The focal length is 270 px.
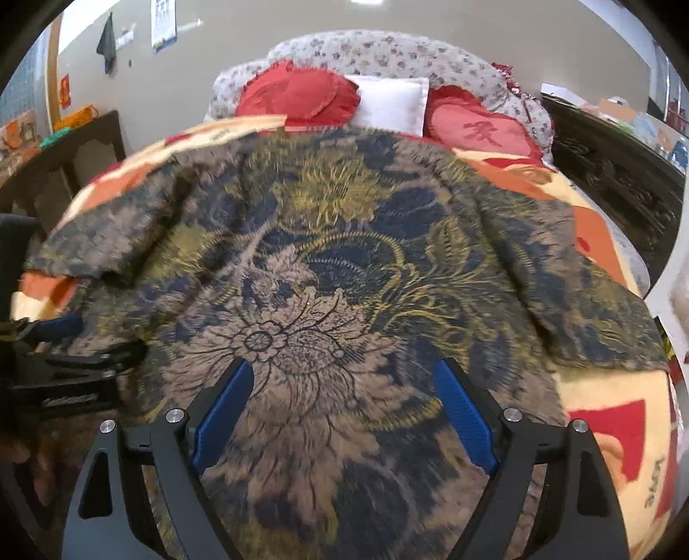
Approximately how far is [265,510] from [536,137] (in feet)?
3.842

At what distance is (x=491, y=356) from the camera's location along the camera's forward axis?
0.142m

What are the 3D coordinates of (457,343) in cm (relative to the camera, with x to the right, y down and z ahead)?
(6.8, 3.3, 14.8)

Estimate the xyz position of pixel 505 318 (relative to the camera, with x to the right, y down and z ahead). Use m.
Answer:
(0.108, 0.019, 0.155)

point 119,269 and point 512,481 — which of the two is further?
point 119,269

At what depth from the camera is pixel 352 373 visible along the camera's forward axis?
140 mm

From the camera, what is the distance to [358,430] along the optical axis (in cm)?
11.8

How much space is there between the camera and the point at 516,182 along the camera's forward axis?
11.10 inches

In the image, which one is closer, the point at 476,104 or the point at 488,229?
the point at 488,229

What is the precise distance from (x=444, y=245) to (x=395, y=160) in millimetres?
112

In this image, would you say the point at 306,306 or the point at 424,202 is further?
the point at 424,202

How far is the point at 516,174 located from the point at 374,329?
0.435m

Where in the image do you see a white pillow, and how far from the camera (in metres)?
(388, 104), 0.612 metres

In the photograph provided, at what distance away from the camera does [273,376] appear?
0.137m

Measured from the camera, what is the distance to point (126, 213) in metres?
0.227

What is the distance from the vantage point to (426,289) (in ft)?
0.562

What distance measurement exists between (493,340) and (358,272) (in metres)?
0.103

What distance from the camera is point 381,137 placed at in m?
0.280
